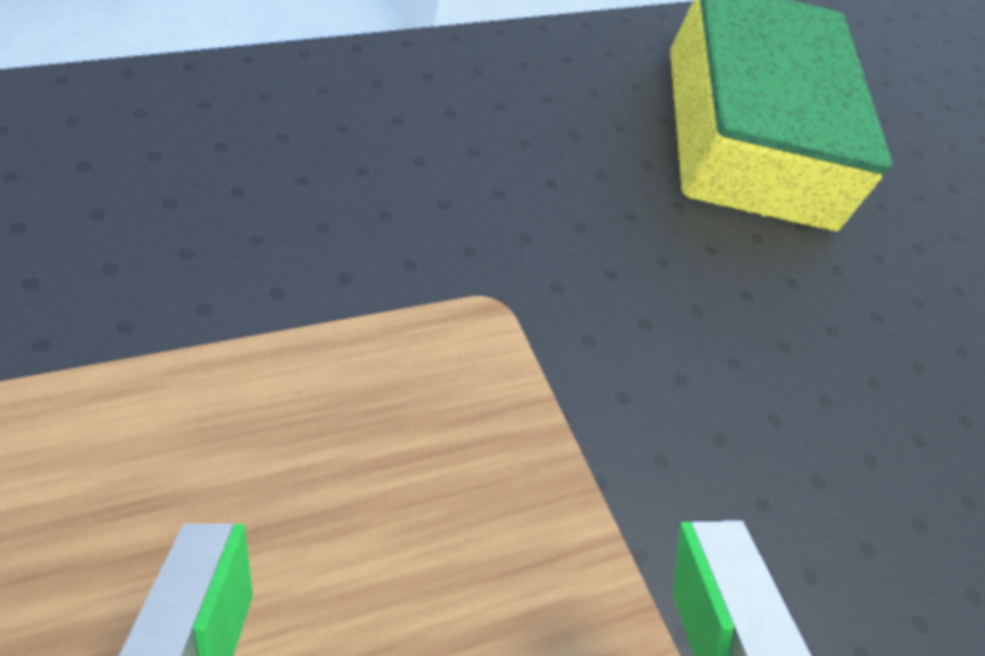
If the end effector travels 14 in straight along where it's pointed, does it stop short of the sponge? Reply YES or NO.

NO

Let me know if the spot at (980, 492) or the spot at (268, 250) is nearer to the fingertips.

The spot at (268, 250)

how far is the sponge off the gripper line vertically in the hand cam

2.5 in up

